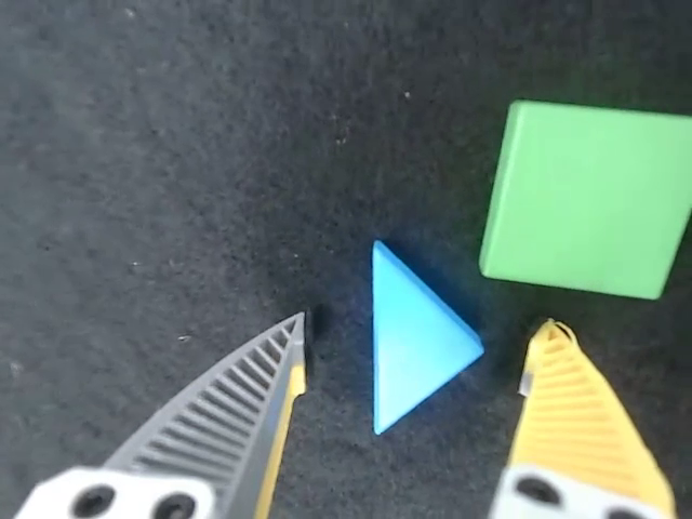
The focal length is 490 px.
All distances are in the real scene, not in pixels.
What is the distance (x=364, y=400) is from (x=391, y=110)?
6.9cm

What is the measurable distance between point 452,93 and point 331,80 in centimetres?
2.3

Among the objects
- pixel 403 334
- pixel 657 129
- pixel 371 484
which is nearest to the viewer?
pixel 657 129

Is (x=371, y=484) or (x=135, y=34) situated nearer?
(x=135, y=34)

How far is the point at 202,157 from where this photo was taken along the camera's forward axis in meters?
0.104

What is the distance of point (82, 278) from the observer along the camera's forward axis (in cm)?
11.7

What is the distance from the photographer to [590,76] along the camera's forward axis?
0.091 m

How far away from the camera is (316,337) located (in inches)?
4.60

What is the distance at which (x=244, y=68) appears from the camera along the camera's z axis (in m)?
0.097

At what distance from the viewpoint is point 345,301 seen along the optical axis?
0.370 feet

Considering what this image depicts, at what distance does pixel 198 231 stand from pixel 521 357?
0.258 ft

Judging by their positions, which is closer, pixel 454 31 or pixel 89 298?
pixel 454 31

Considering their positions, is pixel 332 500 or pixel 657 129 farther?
pixel 332 500

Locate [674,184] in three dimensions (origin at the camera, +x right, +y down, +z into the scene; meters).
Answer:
(0.061, -0.013, 0.089)

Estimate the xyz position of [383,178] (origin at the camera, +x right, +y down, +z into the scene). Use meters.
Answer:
(0.010, -0.015, 0.101)

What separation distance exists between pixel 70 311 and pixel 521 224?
10.6 cm

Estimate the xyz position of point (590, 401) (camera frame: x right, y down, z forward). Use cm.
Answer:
(4.8, 2.8, 9.3)

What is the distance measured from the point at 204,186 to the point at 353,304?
42mm

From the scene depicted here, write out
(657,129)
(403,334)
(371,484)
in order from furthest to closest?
1. (371,484)
2. (403,334)
3. (657,129)

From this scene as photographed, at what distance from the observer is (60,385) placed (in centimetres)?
12.9

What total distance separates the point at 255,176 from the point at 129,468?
5.9cm

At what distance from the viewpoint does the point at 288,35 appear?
9.4 centimetres

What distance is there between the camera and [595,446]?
8.4 centimetres
